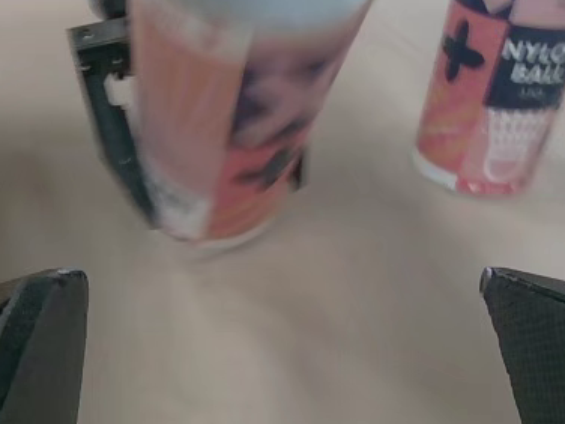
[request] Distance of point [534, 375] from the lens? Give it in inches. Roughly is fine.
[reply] 3 inches
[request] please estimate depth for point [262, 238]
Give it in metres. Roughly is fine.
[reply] 0.28 metres
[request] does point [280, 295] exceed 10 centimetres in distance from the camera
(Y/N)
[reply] Y
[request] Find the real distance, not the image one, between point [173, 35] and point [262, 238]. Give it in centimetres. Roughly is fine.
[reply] 13 centimetres
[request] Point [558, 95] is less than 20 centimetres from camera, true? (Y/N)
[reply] N
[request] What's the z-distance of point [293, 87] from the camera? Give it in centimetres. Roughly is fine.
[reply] 18 centimetres
